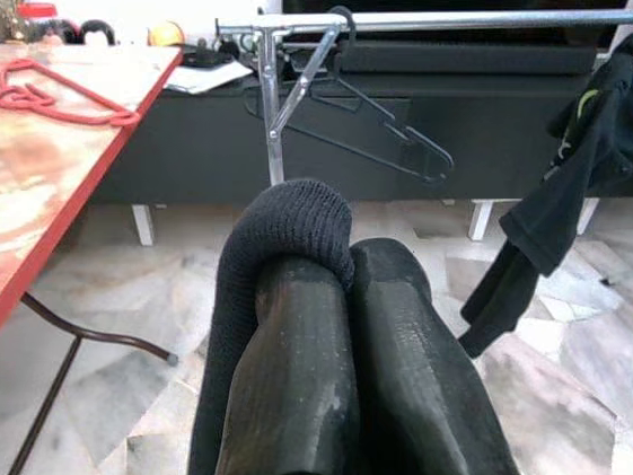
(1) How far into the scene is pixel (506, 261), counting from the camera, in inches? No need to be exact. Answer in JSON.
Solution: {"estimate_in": 36}
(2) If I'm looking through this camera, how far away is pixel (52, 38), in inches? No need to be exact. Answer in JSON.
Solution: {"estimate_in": 49}
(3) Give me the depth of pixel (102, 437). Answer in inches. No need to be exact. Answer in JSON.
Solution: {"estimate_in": 37}
